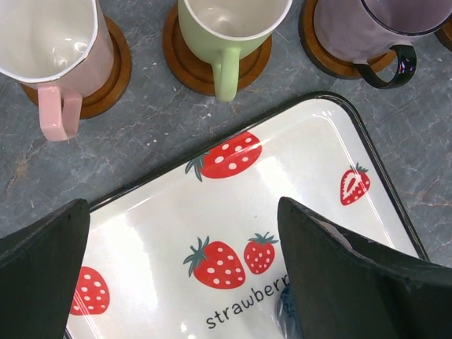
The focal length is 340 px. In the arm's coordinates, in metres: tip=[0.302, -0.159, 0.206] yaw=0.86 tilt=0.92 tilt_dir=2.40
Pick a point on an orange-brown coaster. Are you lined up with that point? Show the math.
Orange-brown coaster: pixel (193, 71)
Going straight down, the gripper lands at: (175, 189)
Gap right in the picture: about 0.018 m
Gap up in the picture: about 0.116 m
Picture right, in the arm's axes = (cos(yaw), sin(yaw)) = (cos(0.86), sin(0.86)) = (0.652, 0.758)
Picture up, in the arm's axes = (-sin(yaw), cos(yaw)) = (-0.758, 0.652)
Move = gap right * picture right + gap up * picture up = 0.018 * (0.652, 0.758) + 0.116 * (-0.758, 0.652) = (-0.076, 0.089) m
New position = tip + move = (0.302, -0.159) + (-0.076, 0.089) = (0.226, -0.070) m
Length of the move = sqrt((-0.076)^2 + 0.089^2) = 0.117 m
Lined up (within 0.02 m)? 0.117 >= 0.02, so no
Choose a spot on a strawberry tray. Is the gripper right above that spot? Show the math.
Strawberry tray: pixel (184, 280)
Going straight down, the gripper lands at: (175, 189)
Gap right in the picture: about 0.009 m
Gap up in the picture: about -0.091 m
Picture right, in the arm's axes = (cos(yaw), sin(yaw)) = (cos(0.86), sin(0.86)) = (0.652, 0.758)
Picture up, in the arm's axes = (-sin(yaw), cos(yaw)) = (-0.758, 0.652)
Move = gap right * picture right + gap up * picture up = 0.009 * (0.652, 0.758) + (-0.091) * (-0.758, 0.652) = (0.075, -0.053) m
New position = tip + move = (0.302, -0.159) + (0.075, -0.053) = (0.377, -0.212) m
Length of the move = sqrt(0.075^2 + (-0.053)^2) = 0.092 m
Lined up (within 0.02 m)? 0.092 >= 0.02, so no
